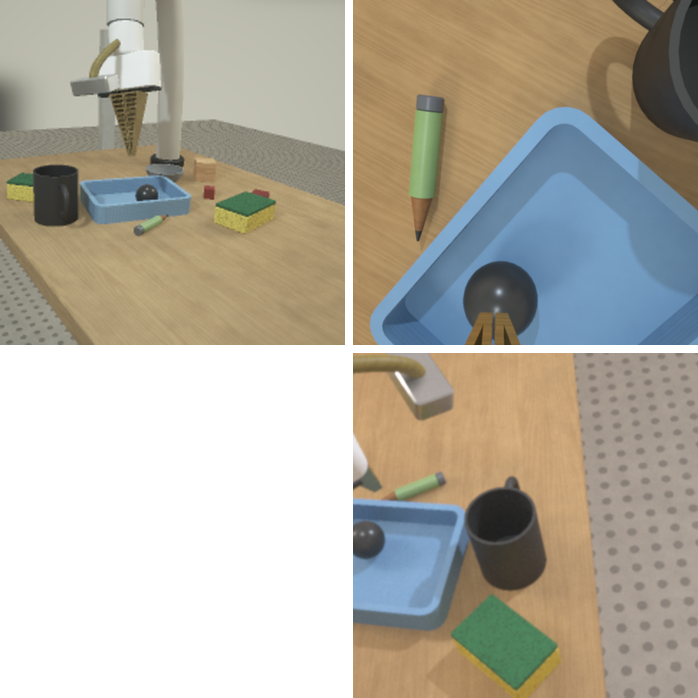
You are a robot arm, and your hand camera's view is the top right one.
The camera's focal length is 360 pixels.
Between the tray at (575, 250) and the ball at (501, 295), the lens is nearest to the ball.
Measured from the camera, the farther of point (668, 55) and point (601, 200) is point (601, 200).
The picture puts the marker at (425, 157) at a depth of 8.3 inches.
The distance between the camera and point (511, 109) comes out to 8.4 inches.
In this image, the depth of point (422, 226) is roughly 8.8 inches.
